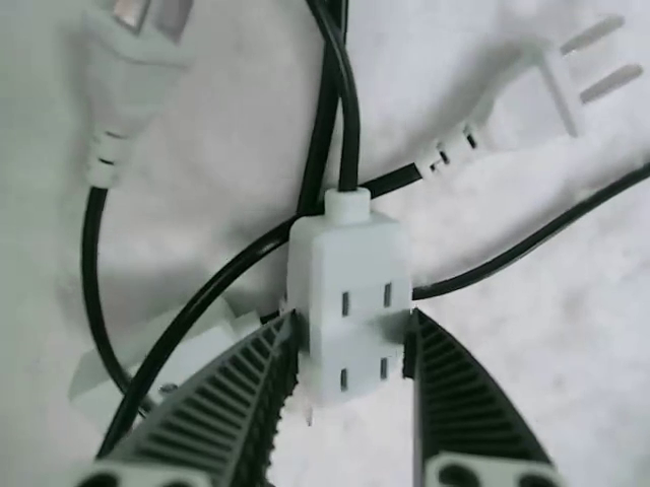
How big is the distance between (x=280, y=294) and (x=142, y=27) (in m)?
0.080

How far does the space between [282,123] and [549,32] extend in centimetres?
6.3

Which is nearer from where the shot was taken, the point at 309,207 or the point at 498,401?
the point at 498,401

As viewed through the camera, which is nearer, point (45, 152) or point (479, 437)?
point (479, 437)

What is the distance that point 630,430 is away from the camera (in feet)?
0.577

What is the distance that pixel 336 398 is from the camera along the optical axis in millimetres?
119

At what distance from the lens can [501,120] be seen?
0.357 ft

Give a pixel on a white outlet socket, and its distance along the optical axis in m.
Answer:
[347,305], 0.113 m

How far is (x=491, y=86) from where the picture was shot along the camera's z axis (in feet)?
0.355

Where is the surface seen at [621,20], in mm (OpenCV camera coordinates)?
(67, -48, 101)

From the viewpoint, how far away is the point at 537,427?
174 millimetres

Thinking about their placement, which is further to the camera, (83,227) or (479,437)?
(83,227)

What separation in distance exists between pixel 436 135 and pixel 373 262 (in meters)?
0.035

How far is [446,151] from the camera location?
0.116 meters

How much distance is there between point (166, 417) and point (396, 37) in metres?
0.092

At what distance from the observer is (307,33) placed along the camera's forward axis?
4.02 inches

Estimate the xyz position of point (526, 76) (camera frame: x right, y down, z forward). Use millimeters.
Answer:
(47, -36, 103)

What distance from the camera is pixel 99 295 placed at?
5.09 inches
